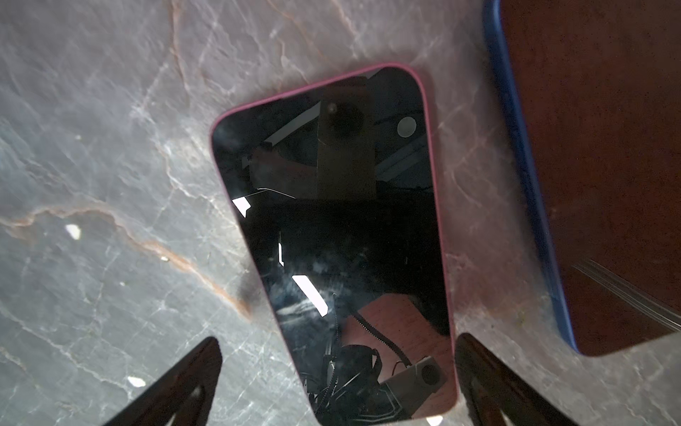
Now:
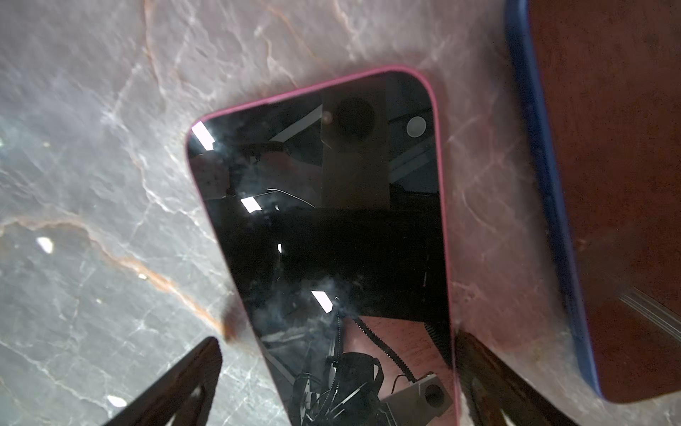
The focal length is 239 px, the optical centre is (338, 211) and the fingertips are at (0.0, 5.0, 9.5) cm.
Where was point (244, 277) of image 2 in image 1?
[261, 255]
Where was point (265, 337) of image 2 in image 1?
[281, 311]
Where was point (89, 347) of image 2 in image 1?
[111, 329]
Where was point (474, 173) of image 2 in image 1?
[462, 155]
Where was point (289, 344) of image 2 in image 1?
[303, 315]
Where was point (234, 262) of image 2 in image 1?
[251, 241]
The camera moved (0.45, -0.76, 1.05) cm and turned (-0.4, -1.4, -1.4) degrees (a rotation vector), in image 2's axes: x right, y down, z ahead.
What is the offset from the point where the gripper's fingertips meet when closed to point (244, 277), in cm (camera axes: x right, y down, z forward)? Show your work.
Match in image 1: (261, 255)
Lens distortion: small
Corrected for the turn = (261, 255) rotated by (0.4, 1.4, 1.4) degrees = (266, 251)
Disparity in y = 251 − 277 = -26 px
Pixels from centre = 251 − 211 = 40 px
Depth = (focal length × move down − pixels from centre × move ahead) ÷ disparity = (239 × (-0.76) − 40 × 1.05) ÷ (-26) = (-181.64 − 42) ÷ (-26) = -223.64 ÷ (-26) = 8.6 cm
Right of the camera ≈ -3.4 cm
Down from the camera ≈ 2.2 cm
Offset = (right, down, depth) − fingertips = (-3.4, 2.2, 8.6) − (0.0, 5.0, 9.5) = (-3.4, -2.8, -0.9) cm
Would the fingertips close on that exact spot? no
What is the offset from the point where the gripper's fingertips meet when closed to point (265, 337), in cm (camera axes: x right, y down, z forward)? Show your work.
Match in image 1: (281, 311)
Lens distortion: small
Corrected for the turn = (281, 311) rotated by (0.4, 1.4, 1.4) degrees = (285, 307)
Disparity in y = 307 − 337 = -30 px
Pixels from centre = 307 − 211 = 96 px
Depth = (focal length × move down − pixels from centre × move ahead) ÷ disparity = (239 × (-0.76) − 96 × 1.05) ÷ (-30) = (-181.64 − 100.8) ÷ (-30) = -282.44 ÷ (-30) = 9.4 cm
Right of the camera ≈ -2.9 cm
Down from the camera ≈ 4.7 cm
Offset = (right, down, depth) − fingertips = (-2.9, 4.7, 9.4) − (0.0, 5.0, 9.5) = (-2.9, -0.3, -0.1) cm
Would the fingertips close on that exact spot? maybe
